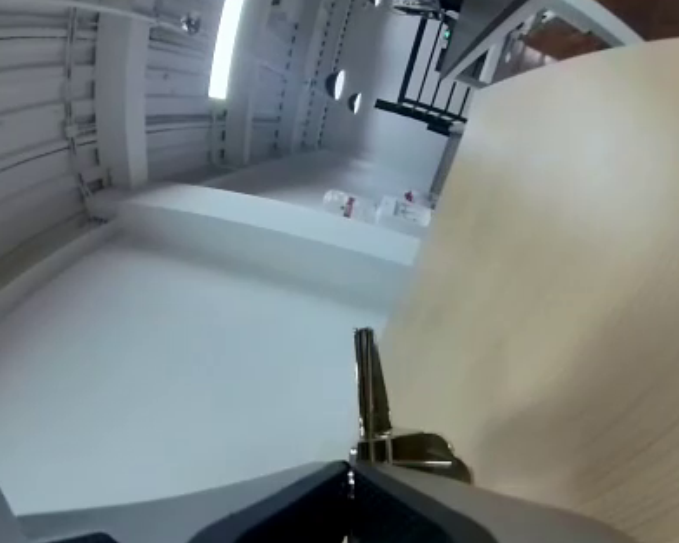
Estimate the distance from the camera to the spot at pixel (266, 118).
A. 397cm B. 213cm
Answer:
A
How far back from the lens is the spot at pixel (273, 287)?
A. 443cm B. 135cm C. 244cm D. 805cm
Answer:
B
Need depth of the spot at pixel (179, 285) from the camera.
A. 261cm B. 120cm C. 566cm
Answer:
B
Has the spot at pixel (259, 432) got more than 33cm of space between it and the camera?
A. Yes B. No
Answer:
A
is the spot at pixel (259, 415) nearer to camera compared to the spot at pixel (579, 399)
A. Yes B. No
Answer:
B
